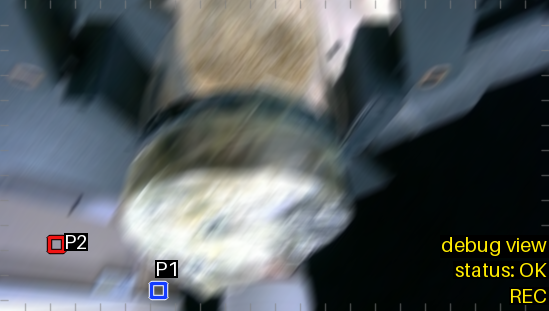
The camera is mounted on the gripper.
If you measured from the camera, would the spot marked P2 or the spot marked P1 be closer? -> spot marked P2
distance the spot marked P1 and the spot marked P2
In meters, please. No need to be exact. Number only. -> 0.6
